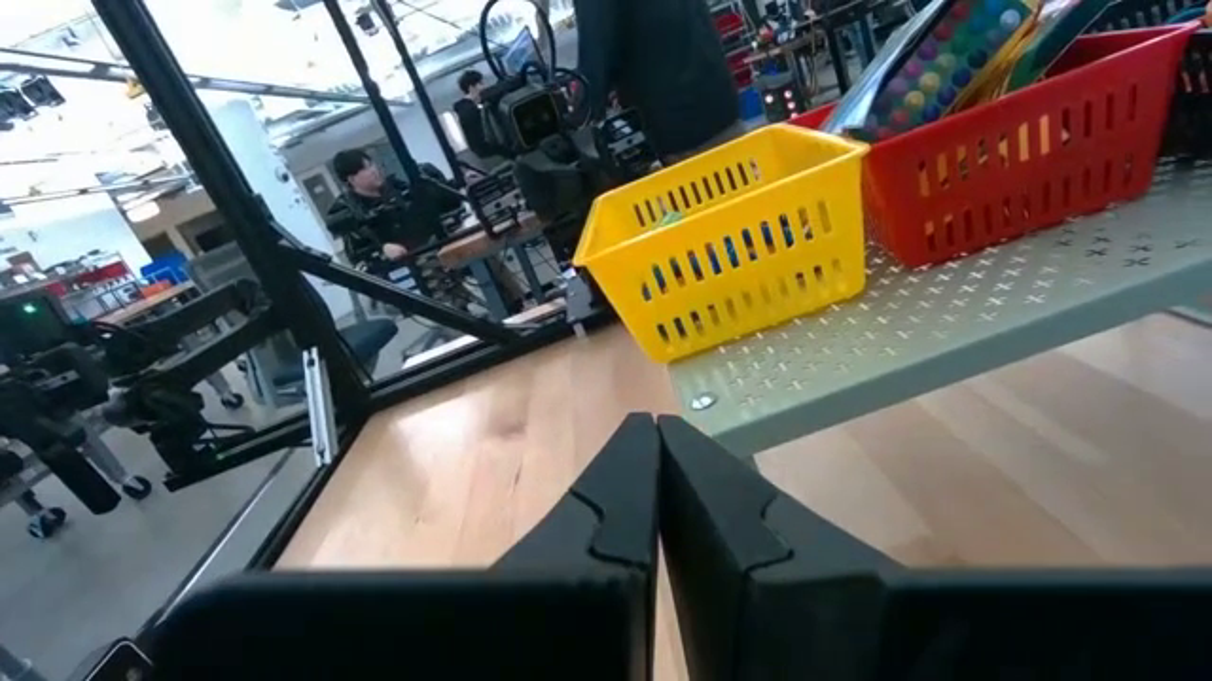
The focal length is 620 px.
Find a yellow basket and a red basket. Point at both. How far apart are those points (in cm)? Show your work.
Yellow basket: pixel (705, 277), depth: about 23.6 cm
Red basket: pixel (1033, 159), depth: about 22.3 cm
Offset across the image: about 12.5 cm
Depth offset = 23.6 - 22.3 = 1.3 cm
Total distance = sqrt(offset across the image^2 + depth offset^2) = sqrt(12.5^2 + 1.3^2) = 12.6 cm
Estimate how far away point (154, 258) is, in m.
4.156
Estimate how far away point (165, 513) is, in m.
3.090
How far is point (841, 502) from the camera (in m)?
0.339
